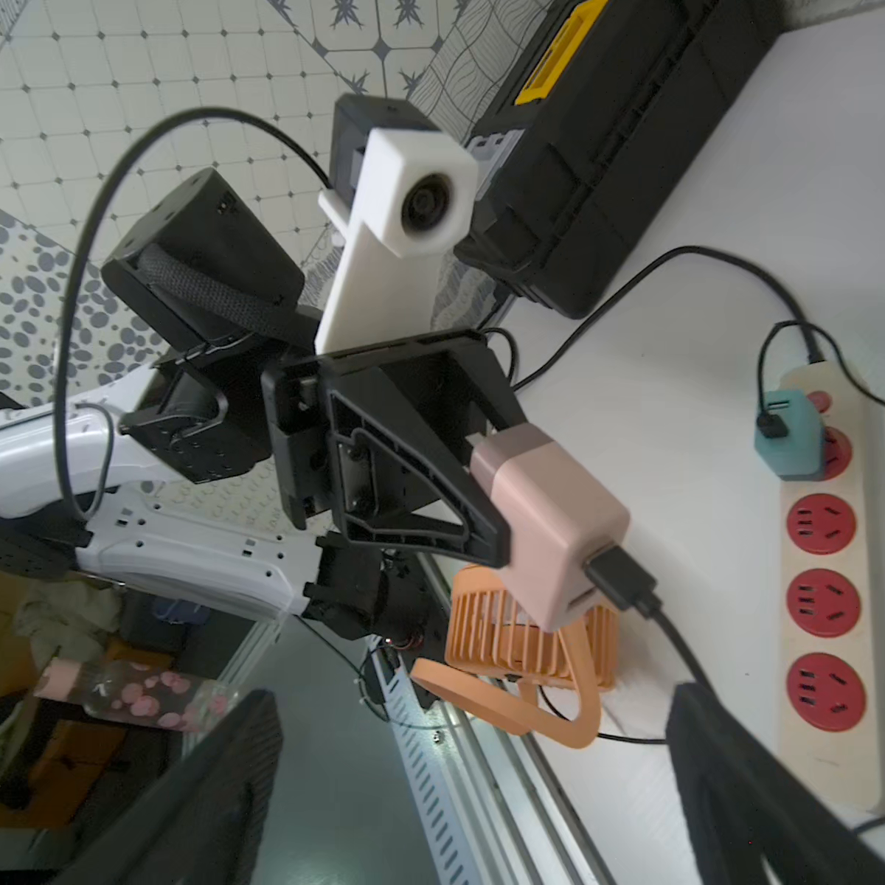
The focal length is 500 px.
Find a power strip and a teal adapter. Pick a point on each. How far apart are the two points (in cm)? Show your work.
Power strip: pixel (833, 735), depth ≈ 26.0 cm
Teal adapter: pixel (788, 440), depth ≈ 29.1 cm
Difference across the image ≈ 14.5 cm
Depth difference = 29.1 − 26.0 = 3.1 cm
Straight-line distance = √(difference across the image² + depth difference²) = √(14.5² + 3.1²) = 14.8 cm
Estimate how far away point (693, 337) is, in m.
0.48
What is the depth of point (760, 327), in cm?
43.0
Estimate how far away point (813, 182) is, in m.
0.45
